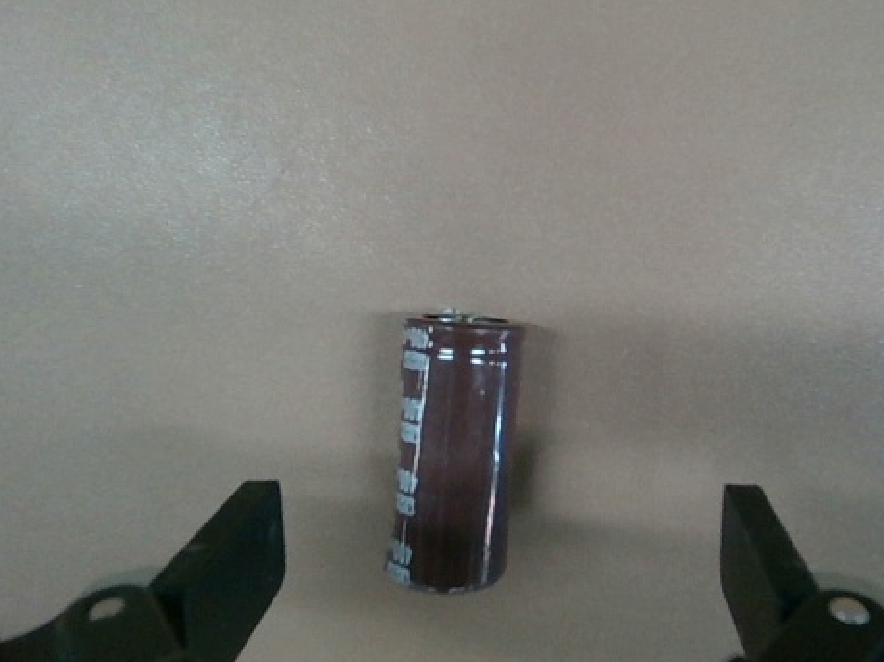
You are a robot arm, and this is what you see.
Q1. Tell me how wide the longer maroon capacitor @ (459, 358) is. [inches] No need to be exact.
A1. 1

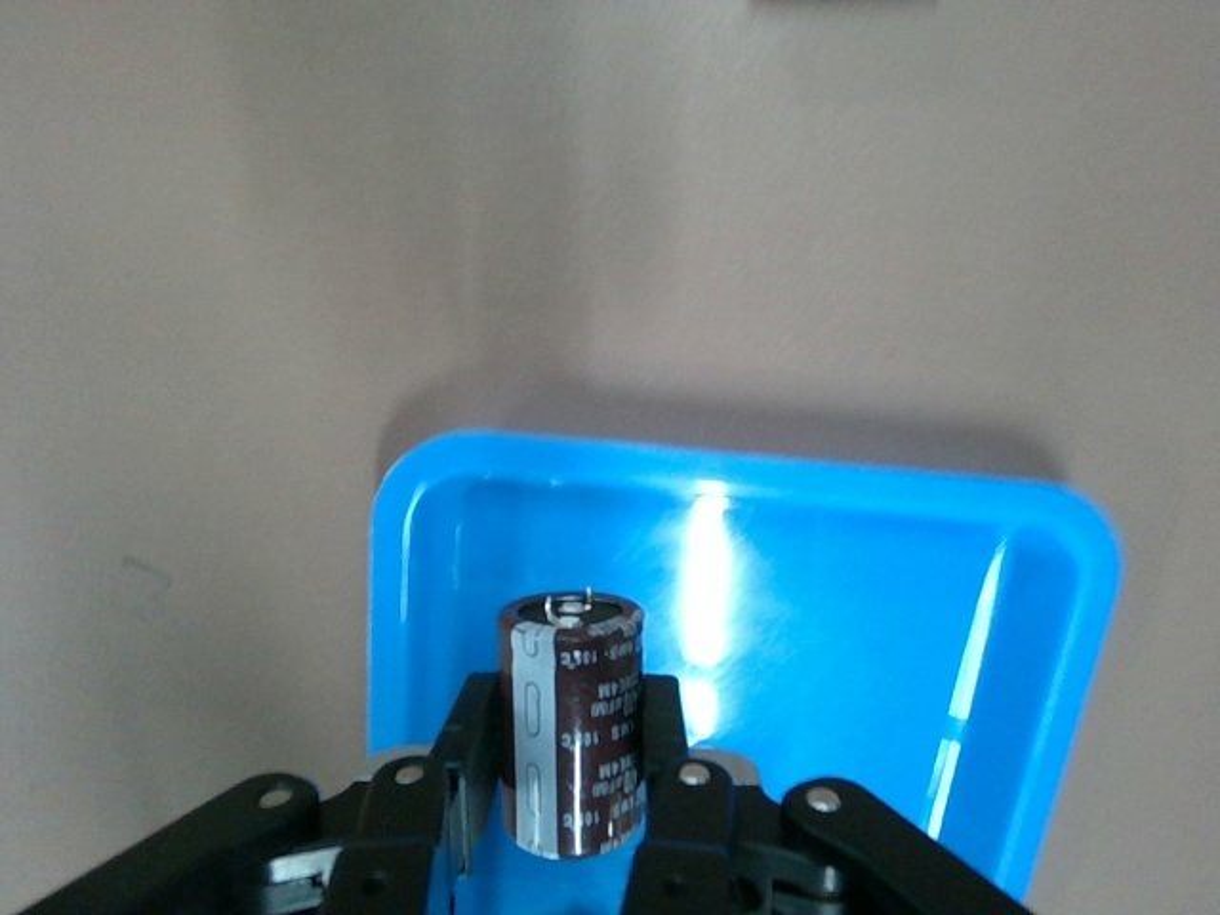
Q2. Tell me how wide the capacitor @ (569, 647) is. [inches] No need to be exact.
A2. 1

